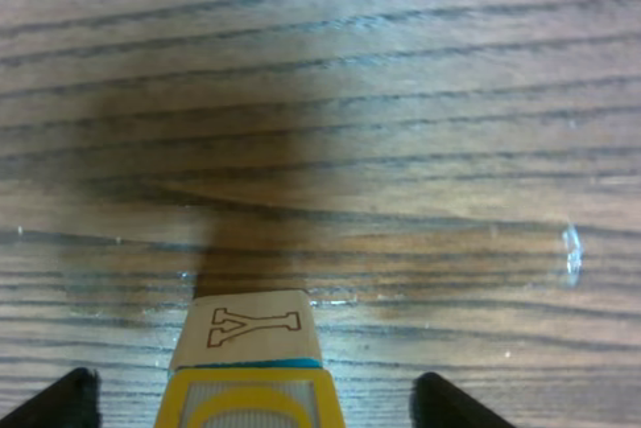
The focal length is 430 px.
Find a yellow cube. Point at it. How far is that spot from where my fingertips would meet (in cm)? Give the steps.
Where the fingertips would meet: pixel (267, 393), depth ≈ 9.5 cm
Yellow cube: pixel (249, 420), depth ≈ 6.8 cm
Forward = object depth - fingertip depth = 6.8 - 9.5 = -2.7 cm
Right of the fingertips ≈ -0.3 cm
Down from the fingertips ≈ -0.5 cm
Distance = sqrt(forward^2 + right^2 + down^2) = sqrt((-2.7)^2 + (-0.3)^2 + (-0.5)^2) = 2.8 cm
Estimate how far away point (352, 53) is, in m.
0.09
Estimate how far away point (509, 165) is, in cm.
10.1
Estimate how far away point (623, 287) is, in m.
0.11
